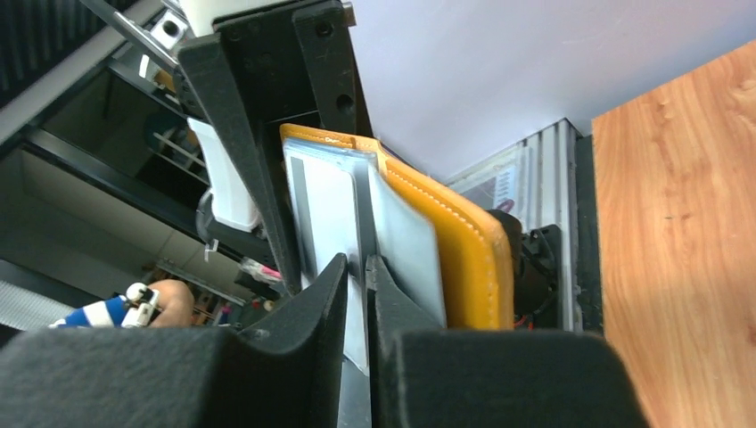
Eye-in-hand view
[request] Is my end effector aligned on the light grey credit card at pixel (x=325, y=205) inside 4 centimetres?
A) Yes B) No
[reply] A
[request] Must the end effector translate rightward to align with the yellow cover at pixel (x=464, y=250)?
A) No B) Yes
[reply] B
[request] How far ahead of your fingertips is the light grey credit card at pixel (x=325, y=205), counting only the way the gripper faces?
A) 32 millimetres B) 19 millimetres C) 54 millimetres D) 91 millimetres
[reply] B
